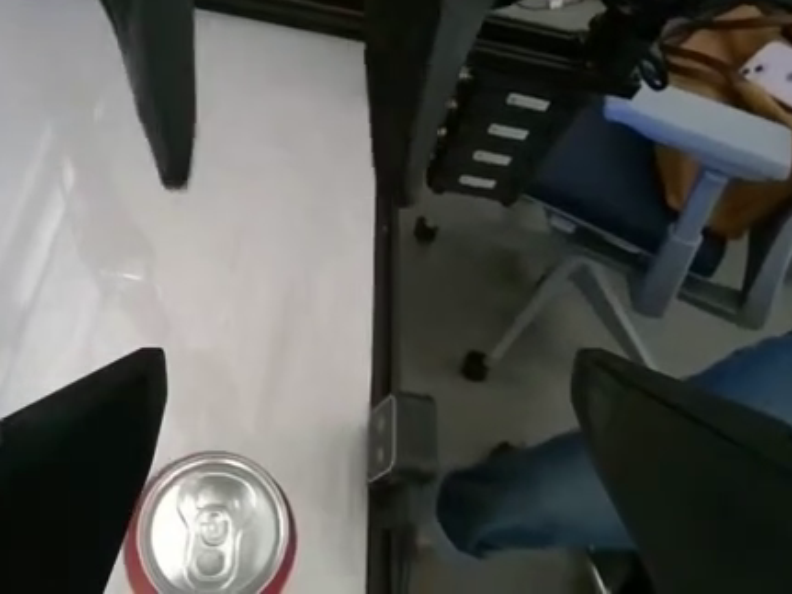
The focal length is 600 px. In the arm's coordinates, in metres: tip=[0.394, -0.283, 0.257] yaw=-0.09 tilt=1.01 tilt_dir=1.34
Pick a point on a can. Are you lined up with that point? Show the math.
Can: pixel (214, 526)
Spot straight below the gripper: (260, 538)
Gap right in the image ≈ -0.016 m
Gap up in the image ≈ 0.004 m
Image right, in the arm's axes = (cos(yaw), sin(yaw)) = (cos(-0.09), sin(-0.09)) = (0.996, -0.090)
Image up, in the arm's axes = (-sin(yaw), cos(yaw)) = (0.090, 0.996)
Move = gap right × image right + gap up × image up = -0.016 × (0.996, -0.090) + 0.004 × (0.090, 0.996) = (-0.016, 0.005) m
New position = tip + move = (0.394, -0.283) + (-0.016, 0.005) = (0.378, -0.278) m
Length of the move = √((-0.016)² + 0.005²) = 0.017 m
Lined up (within 0.02 m)? 0.017 < 0.02, so yes
